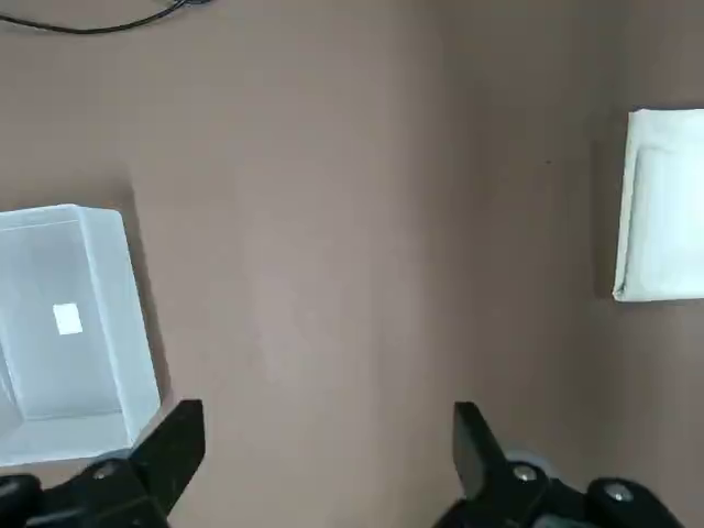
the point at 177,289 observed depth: 616 millimetres
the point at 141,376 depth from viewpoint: 595 millimetres
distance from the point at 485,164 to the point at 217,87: 377 millimetres
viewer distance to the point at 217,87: 572 millimetres
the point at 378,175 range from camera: 584 millimetres
